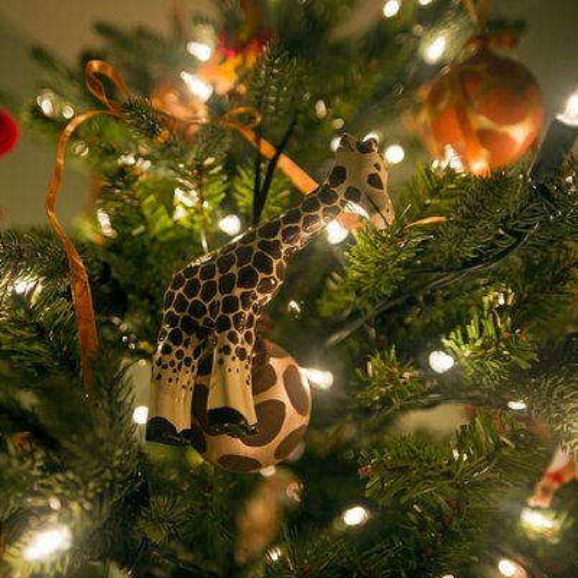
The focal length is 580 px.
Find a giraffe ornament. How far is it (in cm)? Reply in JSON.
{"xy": [239, 299], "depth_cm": 15.9}
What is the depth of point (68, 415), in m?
0.10
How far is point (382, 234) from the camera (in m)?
0.17
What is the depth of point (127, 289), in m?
0.21
